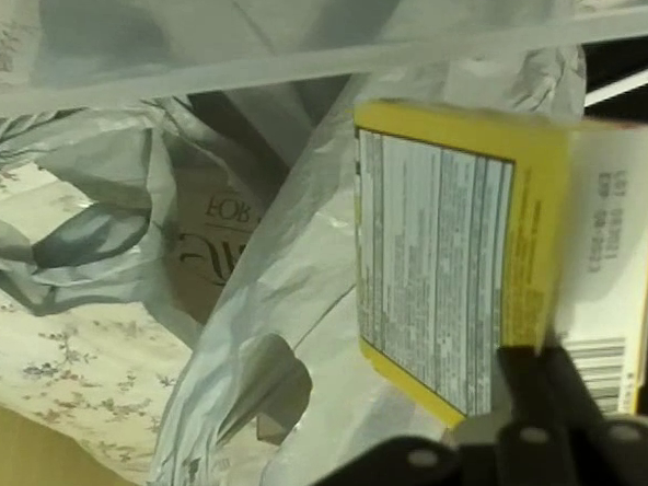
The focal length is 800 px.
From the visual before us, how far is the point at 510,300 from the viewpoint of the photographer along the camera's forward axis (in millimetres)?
169

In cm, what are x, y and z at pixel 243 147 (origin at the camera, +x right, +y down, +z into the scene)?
(-4.1, -4.9, 42.9)

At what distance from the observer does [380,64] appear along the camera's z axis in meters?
0.215

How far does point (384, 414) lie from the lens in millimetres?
366

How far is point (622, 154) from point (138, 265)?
299 mm

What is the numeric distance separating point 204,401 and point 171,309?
78 mm

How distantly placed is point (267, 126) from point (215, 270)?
11.3cm

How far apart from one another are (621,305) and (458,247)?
0.039 meters

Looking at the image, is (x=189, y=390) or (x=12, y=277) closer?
(x=189, y=390)

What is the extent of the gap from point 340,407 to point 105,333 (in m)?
0.585

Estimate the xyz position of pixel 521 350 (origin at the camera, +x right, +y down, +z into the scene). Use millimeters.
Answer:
(40, 22, 159)

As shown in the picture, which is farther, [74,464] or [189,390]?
[74,464]

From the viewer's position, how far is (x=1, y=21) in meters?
0.549

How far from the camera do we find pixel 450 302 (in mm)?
190

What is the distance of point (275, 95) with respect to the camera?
408mm

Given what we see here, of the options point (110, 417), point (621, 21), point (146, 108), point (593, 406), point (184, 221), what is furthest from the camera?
point (110, 417)

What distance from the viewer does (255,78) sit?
224 mm

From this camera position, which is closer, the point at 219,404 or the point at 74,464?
the point at 219,404

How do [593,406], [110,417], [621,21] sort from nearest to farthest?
[593,406] → [621,21] → [110,417]

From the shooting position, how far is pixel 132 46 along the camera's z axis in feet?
1.421

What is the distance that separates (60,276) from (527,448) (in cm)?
32.4

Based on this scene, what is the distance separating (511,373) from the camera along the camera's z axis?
0.149 m

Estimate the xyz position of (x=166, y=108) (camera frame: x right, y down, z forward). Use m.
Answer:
(-0.076, -0.065, 0.409)
